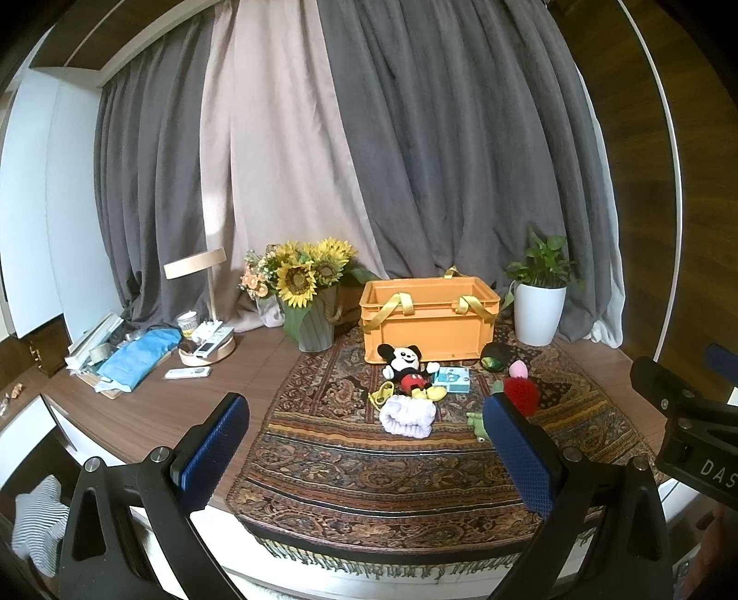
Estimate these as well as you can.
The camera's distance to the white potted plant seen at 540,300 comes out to 56.5 cm.
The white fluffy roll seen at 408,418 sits 41.0 cm from the camera.
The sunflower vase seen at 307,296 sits 56.8 cm from the camera.
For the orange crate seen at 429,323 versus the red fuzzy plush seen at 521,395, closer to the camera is the red fuzzy plush.
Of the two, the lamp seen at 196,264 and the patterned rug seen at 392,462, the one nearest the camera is the patterned rug.
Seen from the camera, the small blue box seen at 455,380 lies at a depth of 49.6 cm.
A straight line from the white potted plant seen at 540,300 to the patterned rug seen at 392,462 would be 48.1 cm long.
